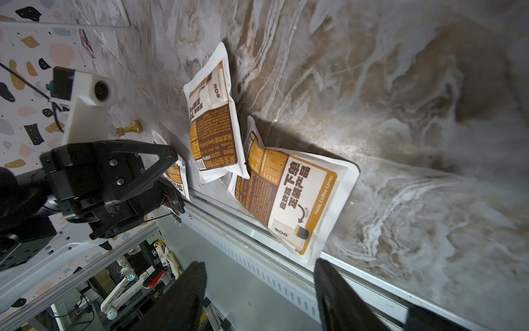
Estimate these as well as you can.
Q: Estimate how far the small gold chess pawn at (134, 127) sits to the left or right of the gripper tips. (in centimetres)
A: It comes to 28.3 centimetres to the left.
Q: How deep is the small gold chess pawn at (134, 127) relative to the fingertips, in the gripper's pointing direction (centimetres)?
A: Roughly 33.7 centimetres.
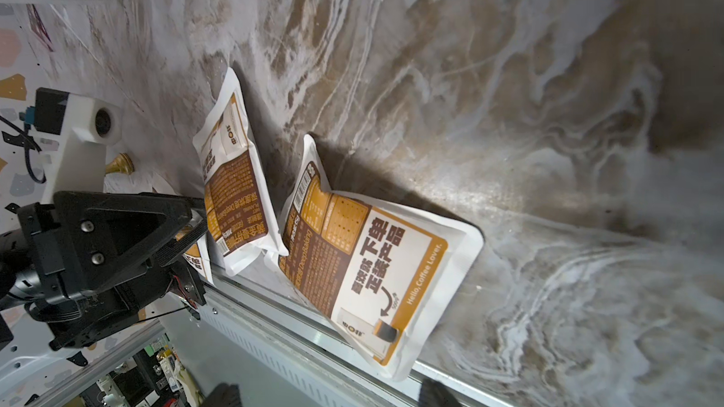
Q: Estimate how far the small gold chess pawn at (121, 165) sits to the left or right of the gripper tips. (in centimetres)
A: It comes to 28.7 centimetres to the left.
Q: How deep is the small gold chess pawn at (121, 165) relative to the fingertips, in the gripper's pointing direction (centimetres)?
A: Roughly 33.6 centimetres.
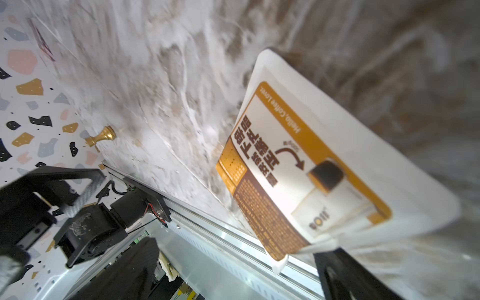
Q: Estimate how far the gold chess pawn at (107, 134) sits to the left or right of the gripper tips. (in centimetres)
A: It comes to 25.7 centimetres to the left.
Q: How deep is the gold chess pawn at (107, 134) relative to the fingertips, in the gripper's pointing direction (centimetres)?
A: Roughly 24.2 centimetres.
